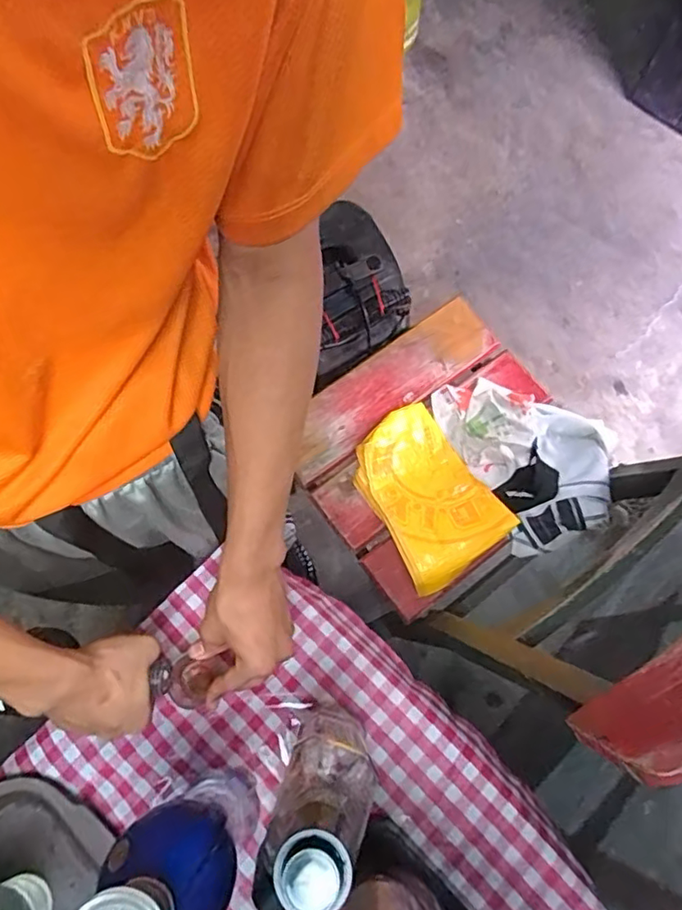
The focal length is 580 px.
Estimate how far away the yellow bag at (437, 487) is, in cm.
83.8
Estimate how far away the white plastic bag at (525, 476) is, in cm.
86.4
